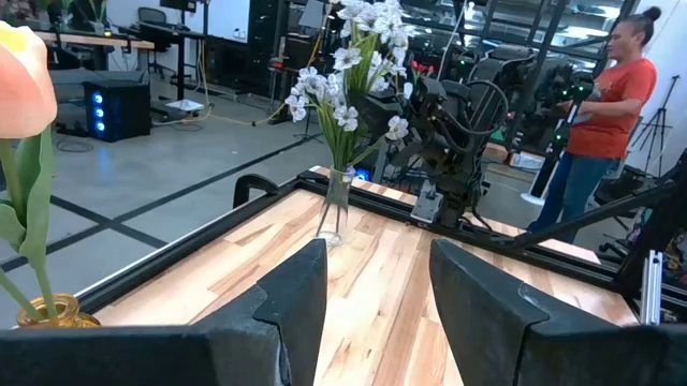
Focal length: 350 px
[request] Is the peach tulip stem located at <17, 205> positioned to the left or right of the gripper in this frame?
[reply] left
